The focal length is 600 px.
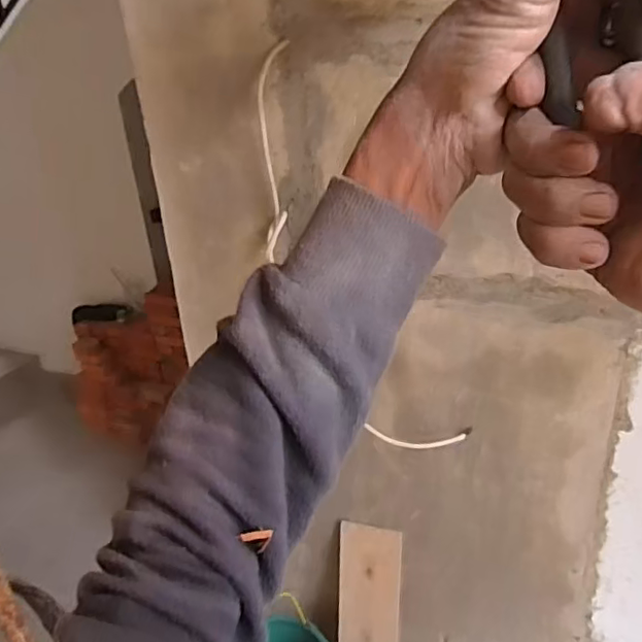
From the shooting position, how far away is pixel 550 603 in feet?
4.11

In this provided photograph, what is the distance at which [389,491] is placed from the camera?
129.8 cm

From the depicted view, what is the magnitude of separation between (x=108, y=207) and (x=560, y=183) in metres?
2.41

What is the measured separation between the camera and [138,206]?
244.7cm

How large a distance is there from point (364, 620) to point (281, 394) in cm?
132.0

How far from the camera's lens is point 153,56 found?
43.93 inches

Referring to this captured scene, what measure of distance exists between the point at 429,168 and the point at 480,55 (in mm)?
50

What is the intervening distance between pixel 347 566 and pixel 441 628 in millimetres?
278

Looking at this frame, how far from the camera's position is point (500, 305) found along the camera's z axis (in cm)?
100.7

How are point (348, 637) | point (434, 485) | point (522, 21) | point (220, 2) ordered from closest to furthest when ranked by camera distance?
point (522, 21) < point (220, 2) < point (434, 485) < point (348, 637)

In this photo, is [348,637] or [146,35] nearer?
[146,35]

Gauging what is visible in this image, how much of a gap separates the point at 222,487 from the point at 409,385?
935 millimetres

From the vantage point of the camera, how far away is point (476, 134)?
0.26 metres

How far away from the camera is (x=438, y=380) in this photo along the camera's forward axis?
3.705ft

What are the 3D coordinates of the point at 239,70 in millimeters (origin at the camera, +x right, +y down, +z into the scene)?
(-133, -425, 1046)

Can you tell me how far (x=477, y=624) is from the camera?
4.449 feet

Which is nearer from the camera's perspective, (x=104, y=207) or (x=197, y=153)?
(x=197, y=153)

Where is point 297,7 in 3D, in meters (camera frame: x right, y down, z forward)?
(-0.033, -0.499, 0.976)

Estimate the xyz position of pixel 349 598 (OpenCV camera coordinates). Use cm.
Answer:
(7.2, 65.5, 139.1)

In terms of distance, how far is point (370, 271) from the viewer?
270 mm

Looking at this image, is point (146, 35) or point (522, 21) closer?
point (522, 21)

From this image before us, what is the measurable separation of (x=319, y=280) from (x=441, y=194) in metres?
0.07

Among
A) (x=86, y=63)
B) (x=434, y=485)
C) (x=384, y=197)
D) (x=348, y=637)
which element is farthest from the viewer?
(x=86, y=63)
